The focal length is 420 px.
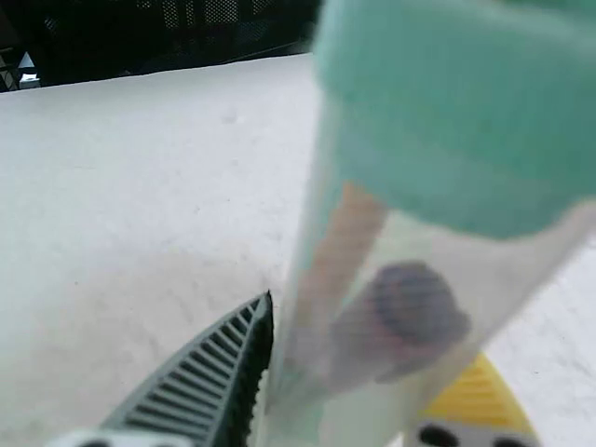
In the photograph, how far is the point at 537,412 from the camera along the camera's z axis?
0.219 m

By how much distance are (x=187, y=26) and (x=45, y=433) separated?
1.652 feet

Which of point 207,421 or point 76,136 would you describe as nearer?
point 207,421

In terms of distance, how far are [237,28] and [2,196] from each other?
15.51 inches

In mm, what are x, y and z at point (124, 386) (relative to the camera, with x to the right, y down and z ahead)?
(-90, 83, 218)

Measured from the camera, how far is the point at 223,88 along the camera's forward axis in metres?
0.420

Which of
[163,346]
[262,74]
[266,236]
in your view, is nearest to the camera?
[163,346]

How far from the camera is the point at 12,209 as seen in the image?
29.7 cm

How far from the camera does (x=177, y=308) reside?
0.250 meters

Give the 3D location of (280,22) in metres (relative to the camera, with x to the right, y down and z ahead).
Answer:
(-0.025, -0.288, 0.601)

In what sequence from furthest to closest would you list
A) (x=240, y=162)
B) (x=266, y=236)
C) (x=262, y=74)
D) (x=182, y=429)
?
(x=262, y=74)
(x=240, y=162)
(x=266, y=236)
(x=182, y=429)

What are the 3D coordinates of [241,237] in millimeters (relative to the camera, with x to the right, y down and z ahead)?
(-39, 8, 290)

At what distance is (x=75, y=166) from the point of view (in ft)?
1.088

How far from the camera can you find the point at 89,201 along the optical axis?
0.306m

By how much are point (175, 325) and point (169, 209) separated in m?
0.095

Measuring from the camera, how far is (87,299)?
0.252m

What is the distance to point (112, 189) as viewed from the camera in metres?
0.316

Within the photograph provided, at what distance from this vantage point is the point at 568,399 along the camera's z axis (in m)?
0.225

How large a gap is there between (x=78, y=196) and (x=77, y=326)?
0.363 feet

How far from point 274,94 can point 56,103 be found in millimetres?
201

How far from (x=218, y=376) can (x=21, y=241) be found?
249 millimetres

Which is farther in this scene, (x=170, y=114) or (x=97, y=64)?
(x=97, y=64)

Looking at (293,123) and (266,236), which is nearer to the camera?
(266,236)
